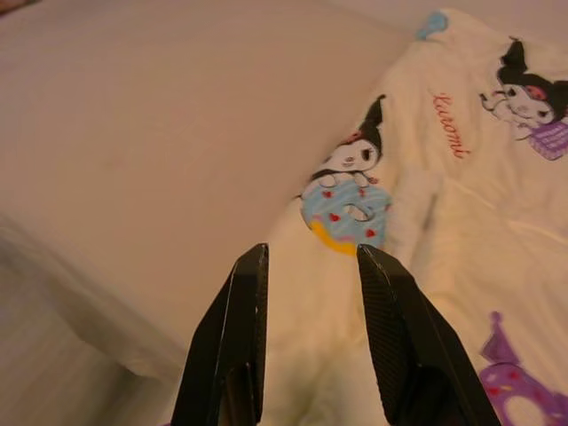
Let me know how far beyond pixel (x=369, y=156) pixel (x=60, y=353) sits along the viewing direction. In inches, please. That's about 13 inches.
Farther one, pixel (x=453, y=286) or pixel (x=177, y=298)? The farther one is pixel (x=177, y=298).
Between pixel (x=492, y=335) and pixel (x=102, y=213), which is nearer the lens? Pixel (x=492, y=335) is in front.
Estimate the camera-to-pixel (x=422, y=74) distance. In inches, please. That's 26 inches.
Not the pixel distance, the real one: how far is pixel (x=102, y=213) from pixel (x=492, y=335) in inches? Somewhere around 18 inches.
